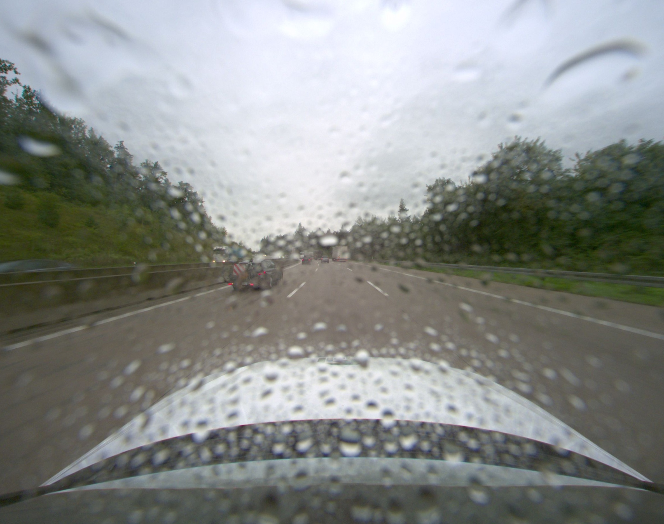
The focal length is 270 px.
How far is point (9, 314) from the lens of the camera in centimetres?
600

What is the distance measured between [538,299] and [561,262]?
32.2 feet

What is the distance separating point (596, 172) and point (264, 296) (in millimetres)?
20555

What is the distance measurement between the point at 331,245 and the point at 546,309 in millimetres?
61258

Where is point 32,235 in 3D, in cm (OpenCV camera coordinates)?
(-3154, -276, 2901)

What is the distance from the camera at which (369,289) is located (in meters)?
12.2

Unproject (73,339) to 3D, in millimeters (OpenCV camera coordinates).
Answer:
(-4911, 1443, 5293)

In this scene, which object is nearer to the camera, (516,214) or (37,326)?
(37,326)

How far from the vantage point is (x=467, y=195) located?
2980cm

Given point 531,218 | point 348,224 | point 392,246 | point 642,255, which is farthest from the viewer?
point 348,224

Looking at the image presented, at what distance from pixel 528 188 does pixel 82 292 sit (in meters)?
26.1

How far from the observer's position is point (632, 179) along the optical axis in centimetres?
1501

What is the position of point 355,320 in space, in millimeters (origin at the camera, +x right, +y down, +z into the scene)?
(556, 1346, 6408)

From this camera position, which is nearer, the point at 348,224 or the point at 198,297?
the point at 198,297

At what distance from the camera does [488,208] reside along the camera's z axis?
27271mm

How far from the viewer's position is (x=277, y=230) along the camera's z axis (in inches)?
425

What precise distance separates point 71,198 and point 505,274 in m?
92.3

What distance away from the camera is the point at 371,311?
750 centimetres

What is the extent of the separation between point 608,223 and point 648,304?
32.0 ft

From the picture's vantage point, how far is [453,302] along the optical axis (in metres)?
8.30

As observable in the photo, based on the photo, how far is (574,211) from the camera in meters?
15.8

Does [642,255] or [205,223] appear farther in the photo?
[642,255]

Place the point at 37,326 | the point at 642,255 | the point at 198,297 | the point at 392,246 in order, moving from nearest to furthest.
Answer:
1. the point at 37,326
2. the point at 198,297
3. the point at 642,255
4. the point at 392,246
